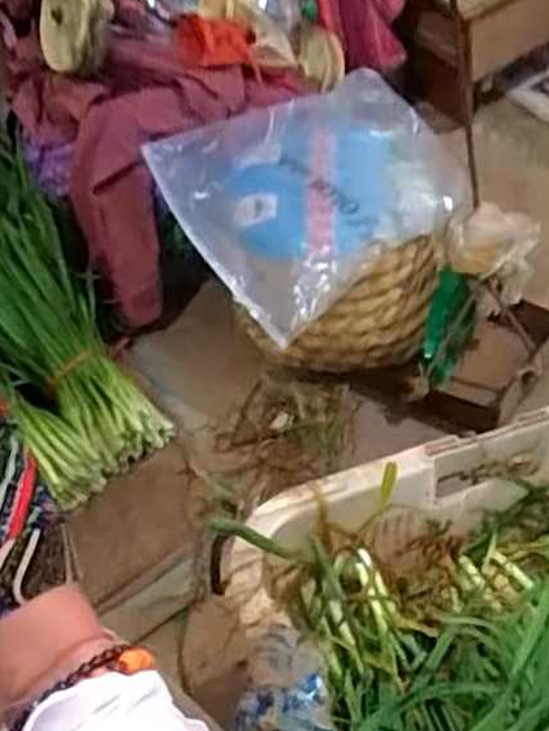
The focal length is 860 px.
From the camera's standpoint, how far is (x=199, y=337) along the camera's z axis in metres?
1.389

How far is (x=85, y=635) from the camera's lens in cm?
36.1

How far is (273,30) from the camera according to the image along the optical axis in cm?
128.5

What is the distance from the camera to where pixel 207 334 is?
1.400m

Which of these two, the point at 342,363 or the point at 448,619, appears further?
the point at 342,363

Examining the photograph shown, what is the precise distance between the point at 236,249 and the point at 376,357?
0.827 feet

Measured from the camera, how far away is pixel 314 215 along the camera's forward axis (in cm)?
117.1

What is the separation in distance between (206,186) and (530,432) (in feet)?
2.096

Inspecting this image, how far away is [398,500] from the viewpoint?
0.690m

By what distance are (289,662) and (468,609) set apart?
218 millimetres

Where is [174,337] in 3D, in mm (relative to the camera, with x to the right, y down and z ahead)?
(-152, -40, 1367)

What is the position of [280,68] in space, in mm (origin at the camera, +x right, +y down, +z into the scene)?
(11, -418, 1288)

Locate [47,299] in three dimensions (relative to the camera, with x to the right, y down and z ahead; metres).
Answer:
(-0.307, -0.086, 1.226)

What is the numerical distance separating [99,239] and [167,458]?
1.077 feet

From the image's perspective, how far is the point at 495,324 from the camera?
4.221ft

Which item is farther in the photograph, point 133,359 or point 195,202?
point 133,359

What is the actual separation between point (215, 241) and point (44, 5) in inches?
14.78

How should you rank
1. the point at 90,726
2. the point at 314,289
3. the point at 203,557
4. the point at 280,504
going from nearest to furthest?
the point at 90,726 < the point at 280,504 < the point at 203,557 < the point at 314,289

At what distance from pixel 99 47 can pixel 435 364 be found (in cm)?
60.4

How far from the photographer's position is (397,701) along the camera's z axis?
604mm

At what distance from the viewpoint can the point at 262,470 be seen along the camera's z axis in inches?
44.80

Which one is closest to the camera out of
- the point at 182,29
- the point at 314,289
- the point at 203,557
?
the point at 203,557
